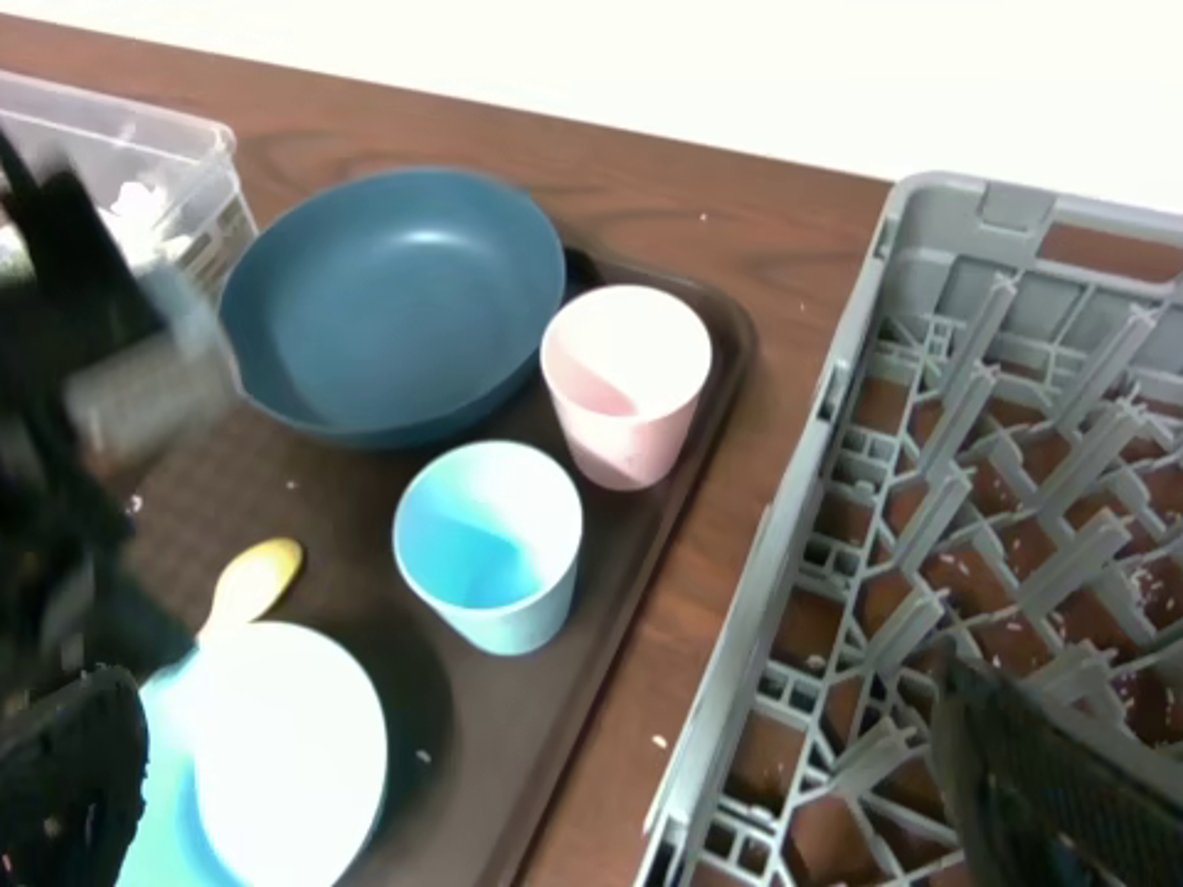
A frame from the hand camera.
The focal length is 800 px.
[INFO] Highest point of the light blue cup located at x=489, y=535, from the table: 8.3cm
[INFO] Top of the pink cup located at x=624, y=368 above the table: 8.6cm
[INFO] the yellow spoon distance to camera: 40.5cm
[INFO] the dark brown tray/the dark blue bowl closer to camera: the dark brown tray
